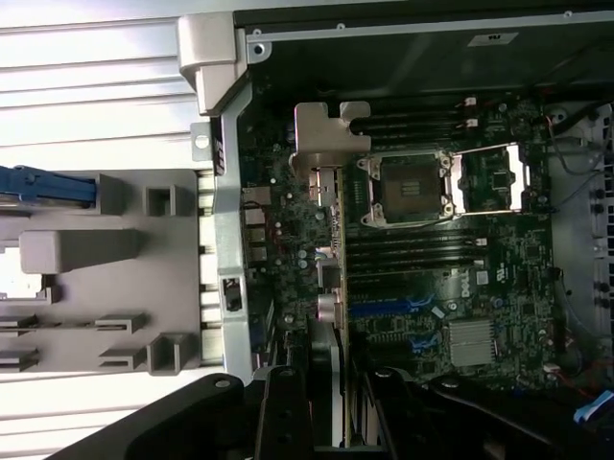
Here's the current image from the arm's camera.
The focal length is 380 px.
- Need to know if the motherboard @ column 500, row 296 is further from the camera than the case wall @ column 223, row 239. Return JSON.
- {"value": true}
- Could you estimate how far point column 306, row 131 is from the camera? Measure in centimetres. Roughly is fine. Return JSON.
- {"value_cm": 14}
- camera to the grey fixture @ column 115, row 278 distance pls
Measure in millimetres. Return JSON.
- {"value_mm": 386}
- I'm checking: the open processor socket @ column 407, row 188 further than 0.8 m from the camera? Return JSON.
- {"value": false}
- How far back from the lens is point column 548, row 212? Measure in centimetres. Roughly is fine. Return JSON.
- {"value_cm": 37}
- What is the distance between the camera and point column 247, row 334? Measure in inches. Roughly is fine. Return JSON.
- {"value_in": 9}
